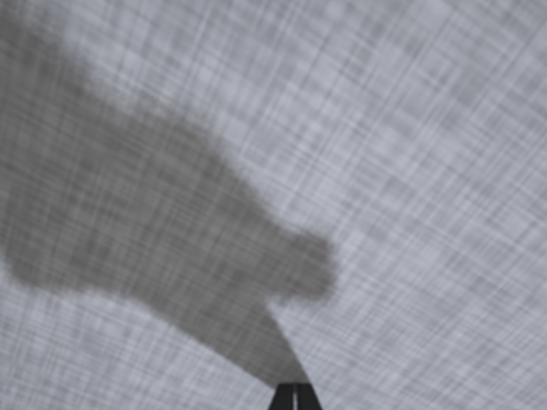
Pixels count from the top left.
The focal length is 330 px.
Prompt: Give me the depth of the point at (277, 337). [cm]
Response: 11.8 centimeters

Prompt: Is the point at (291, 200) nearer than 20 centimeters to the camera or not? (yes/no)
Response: yes

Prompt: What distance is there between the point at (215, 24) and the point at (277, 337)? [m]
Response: 0.101 meters

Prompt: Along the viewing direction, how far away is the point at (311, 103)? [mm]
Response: 96 millimeters

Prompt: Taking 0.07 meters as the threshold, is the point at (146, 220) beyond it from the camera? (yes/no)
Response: yes

